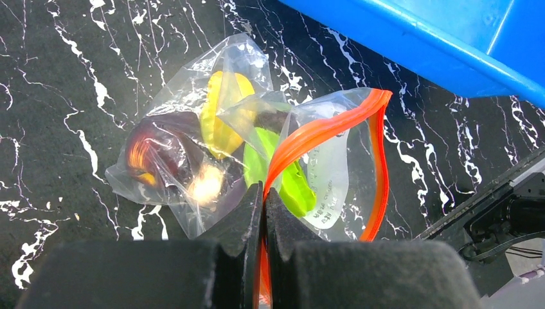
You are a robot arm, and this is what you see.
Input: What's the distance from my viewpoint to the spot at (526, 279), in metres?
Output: Roughly 0.446 m.
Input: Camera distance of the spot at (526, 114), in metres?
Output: The depth is 0.492 m.
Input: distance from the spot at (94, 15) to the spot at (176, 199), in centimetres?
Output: Estimated: 22.7 cm.
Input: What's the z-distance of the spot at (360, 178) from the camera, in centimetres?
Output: Approximately 38.2 cm.
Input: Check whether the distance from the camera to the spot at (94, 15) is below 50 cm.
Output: yes
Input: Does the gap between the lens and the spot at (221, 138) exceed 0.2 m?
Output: yes
